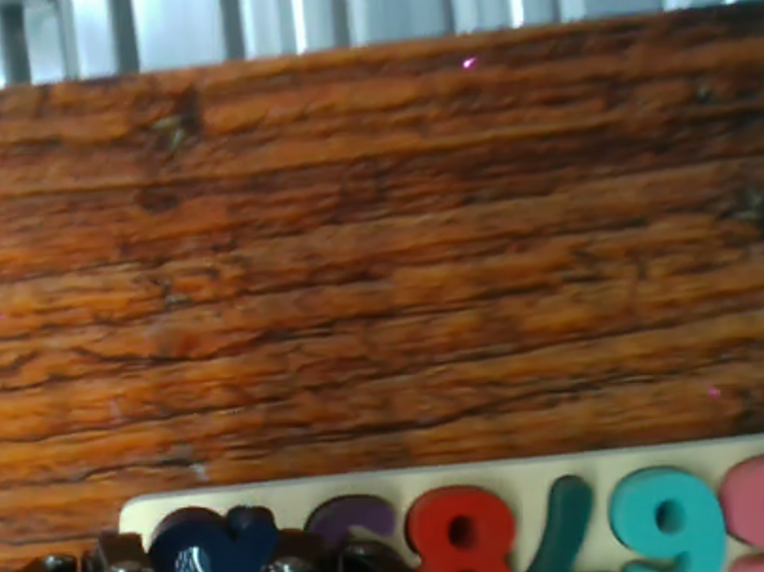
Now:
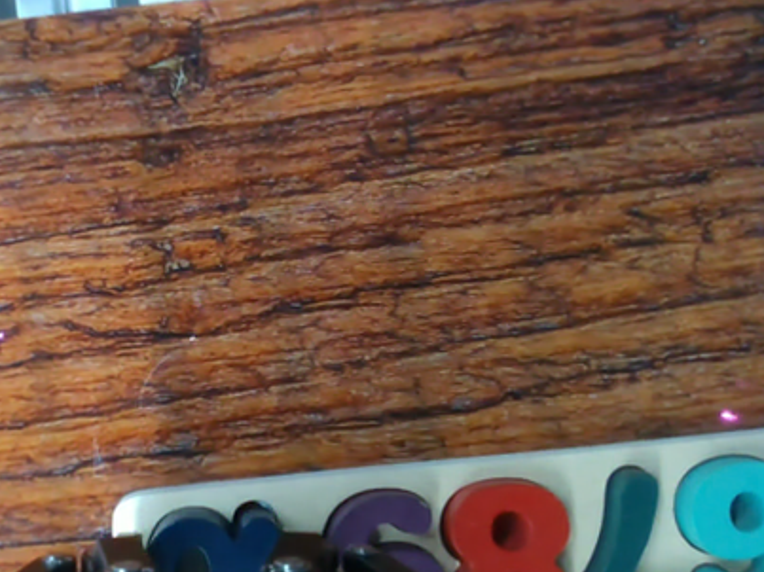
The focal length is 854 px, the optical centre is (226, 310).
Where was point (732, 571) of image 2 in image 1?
[657, 567]
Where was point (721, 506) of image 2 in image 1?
[648, 511]
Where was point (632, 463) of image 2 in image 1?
[572, 472]
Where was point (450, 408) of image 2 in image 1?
[415, 423]
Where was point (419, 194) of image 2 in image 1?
[388, 236]
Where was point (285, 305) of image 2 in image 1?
[270, 334]
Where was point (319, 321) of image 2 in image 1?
[301, 347]
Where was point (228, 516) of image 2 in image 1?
[223, 517]
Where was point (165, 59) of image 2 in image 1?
[164, 118]
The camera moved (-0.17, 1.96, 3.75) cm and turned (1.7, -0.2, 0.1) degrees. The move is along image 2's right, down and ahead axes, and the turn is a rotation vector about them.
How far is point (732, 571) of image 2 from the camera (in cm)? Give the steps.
In image 1: (657, 567)
Lens distortion: small
Without the rotation = (657, 567) rotated by (-1.7, 0.2, -0.1) degrees = (665, 595)
Shift in x = 665 - 732 = -67 px
Pixels from centre = 665 - 226 = 439 px
Depth = (focal length · move right - pixels from centre · move ahead) / shift = (854 · (-0.17) - 439 · 3.75) / (-67) = (-145.18 - 1646.25) / (-67) = -1791.43 / (-67) = 26.7 cm
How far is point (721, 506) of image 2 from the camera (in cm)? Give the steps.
In image 1: (648, 511)
Lens distortion: small
Without the rotation = (648, 511) rotated by (-1.7, 0.2, -0.1) degrees = (655, 538)
Shift in x = 655 - 721 = -66 px
Pixels from centre = 655 - 226 = 429 px
Depth = (focal length · move right - pixels from centre · move ahead) / shift = (854 · (-0.17) - 429 · 3.75) / (-66) = (-145.18 - 1608.75) / (-66) = -1753.93 / (-66) = 26.6 cm
